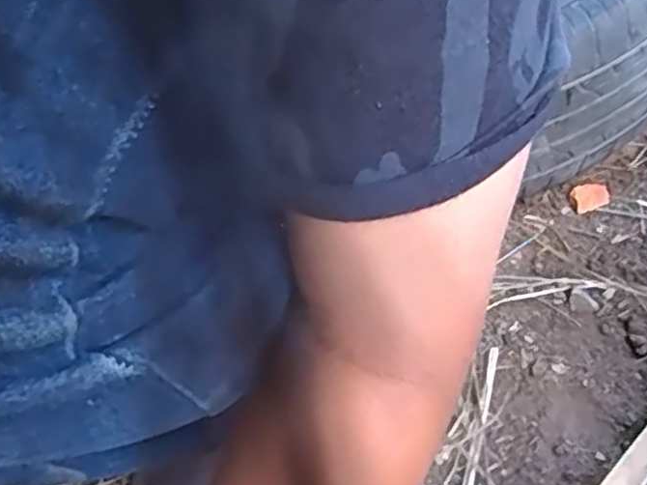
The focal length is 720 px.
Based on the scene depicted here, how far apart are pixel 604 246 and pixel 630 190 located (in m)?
0.08

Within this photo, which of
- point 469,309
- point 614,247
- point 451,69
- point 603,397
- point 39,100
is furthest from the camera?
point 614,247

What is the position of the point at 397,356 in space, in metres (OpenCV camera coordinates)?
(0.023, 0.034, 0.219)

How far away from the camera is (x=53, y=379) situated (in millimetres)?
158

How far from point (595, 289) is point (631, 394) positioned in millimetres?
94

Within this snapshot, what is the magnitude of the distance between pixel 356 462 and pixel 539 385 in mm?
310

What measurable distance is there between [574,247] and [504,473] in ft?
0.70

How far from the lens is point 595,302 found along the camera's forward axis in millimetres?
545

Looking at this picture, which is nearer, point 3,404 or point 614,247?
point 3,404

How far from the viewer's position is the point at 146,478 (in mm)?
457

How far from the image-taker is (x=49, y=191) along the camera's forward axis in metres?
0.14

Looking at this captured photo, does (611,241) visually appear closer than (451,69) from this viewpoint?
No

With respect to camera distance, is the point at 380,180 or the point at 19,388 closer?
the point at 19,388

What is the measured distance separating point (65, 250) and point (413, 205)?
84 mm

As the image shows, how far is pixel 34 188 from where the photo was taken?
142 millimetres

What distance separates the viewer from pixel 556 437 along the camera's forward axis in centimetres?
47.6

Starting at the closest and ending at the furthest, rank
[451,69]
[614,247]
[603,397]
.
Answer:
[451,69] → [603,397] → [614,247]

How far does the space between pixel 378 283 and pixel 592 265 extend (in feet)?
1.39

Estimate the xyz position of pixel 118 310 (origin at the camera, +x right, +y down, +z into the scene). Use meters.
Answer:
(-0.046, 0.015, 0.168)

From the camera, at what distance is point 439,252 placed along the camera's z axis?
0.667 ft

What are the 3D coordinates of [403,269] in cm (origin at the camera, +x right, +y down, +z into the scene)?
(2.3, 0.7, 20.2)

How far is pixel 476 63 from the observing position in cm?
17.2

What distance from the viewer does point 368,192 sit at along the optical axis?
0.603 feet
